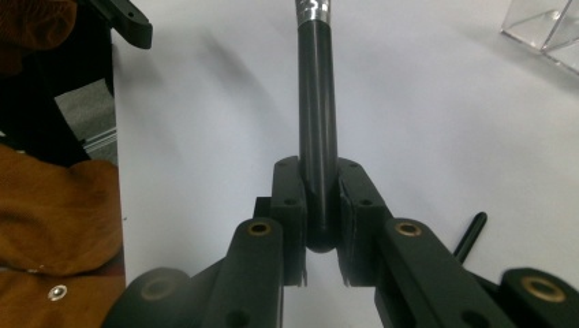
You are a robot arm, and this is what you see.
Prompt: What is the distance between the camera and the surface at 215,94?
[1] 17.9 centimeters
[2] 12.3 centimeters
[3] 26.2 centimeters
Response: [3]

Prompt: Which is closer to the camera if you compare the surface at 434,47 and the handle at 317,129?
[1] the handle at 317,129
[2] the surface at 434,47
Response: [1]

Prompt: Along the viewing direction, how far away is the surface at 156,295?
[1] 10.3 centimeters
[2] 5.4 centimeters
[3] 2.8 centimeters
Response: [2]

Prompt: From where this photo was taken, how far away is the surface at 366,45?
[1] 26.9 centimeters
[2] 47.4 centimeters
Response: [1]

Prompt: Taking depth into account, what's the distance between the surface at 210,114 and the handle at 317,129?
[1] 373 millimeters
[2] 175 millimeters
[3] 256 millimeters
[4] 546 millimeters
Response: [2]

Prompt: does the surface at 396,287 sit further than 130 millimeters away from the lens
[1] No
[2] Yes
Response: [1]

